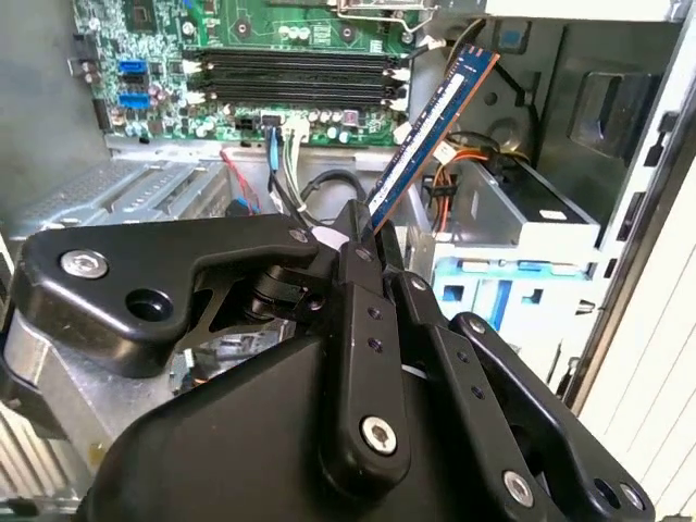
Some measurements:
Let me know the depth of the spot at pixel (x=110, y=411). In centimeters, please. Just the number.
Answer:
6.4
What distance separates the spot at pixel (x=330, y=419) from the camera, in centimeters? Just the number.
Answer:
6.7
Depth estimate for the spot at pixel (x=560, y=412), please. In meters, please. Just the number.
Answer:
0.097
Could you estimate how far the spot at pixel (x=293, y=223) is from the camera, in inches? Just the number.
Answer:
4.6
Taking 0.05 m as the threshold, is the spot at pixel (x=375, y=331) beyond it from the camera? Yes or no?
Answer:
Yes.
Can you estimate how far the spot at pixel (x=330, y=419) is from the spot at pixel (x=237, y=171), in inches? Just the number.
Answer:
12.9
